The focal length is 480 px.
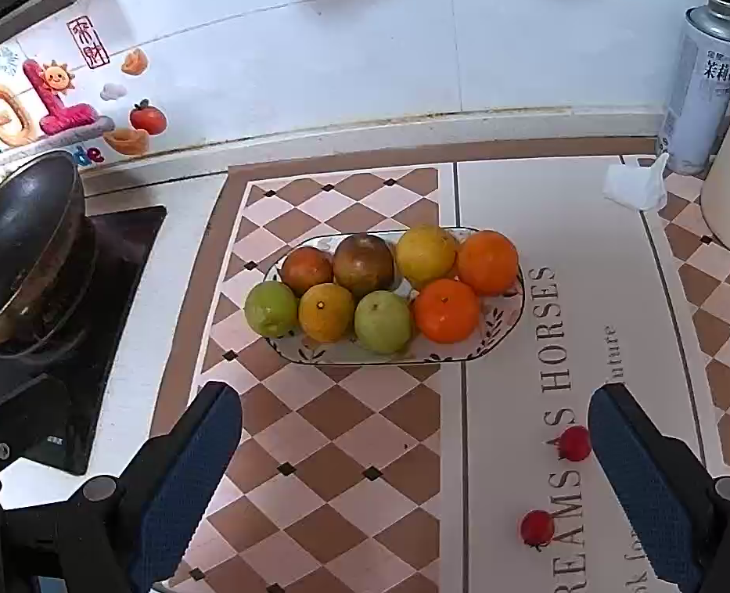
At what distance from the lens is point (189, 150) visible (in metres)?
0.675

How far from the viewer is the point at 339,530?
1.312 ft

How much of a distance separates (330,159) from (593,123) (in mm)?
366

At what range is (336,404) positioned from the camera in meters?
0.467

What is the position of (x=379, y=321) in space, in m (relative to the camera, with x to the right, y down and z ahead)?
(0.012, 0.023, 0.433)

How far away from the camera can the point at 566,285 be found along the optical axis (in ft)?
1.570

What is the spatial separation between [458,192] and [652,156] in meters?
0.276

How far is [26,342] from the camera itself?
514mm

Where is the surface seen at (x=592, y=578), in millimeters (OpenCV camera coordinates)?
(184, 245, 325)

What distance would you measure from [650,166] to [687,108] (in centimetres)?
10.6

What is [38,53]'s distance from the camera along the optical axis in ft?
1.680

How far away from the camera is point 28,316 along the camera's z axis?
474mm

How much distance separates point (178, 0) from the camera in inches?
18.22

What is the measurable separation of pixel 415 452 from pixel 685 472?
0.370 metres

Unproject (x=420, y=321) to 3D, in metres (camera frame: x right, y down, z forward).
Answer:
(0.051, 0.023, 0.445)

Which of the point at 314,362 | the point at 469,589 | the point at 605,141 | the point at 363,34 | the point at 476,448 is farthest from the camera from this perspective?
the point at 605,141

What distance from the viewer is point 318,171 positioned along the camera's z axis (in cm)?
64.7

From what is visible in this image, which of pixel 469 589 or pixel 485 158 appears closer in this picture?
pixel 469 589

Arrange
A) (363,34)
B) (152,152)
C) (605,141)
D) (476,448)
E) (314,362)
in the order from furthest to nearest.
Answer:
1. (152,152)
2. (605,141)
3. (363,34)
4. (314,362)
5. (476,448)

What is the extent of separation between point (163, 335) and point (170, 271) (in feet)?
0.315

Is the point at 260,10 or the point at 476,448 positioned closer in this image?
the point at 476,448

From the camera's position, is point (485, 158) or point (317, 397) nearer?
point (317, 397)

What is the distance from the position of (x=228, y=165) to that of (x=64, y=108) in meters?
0.294
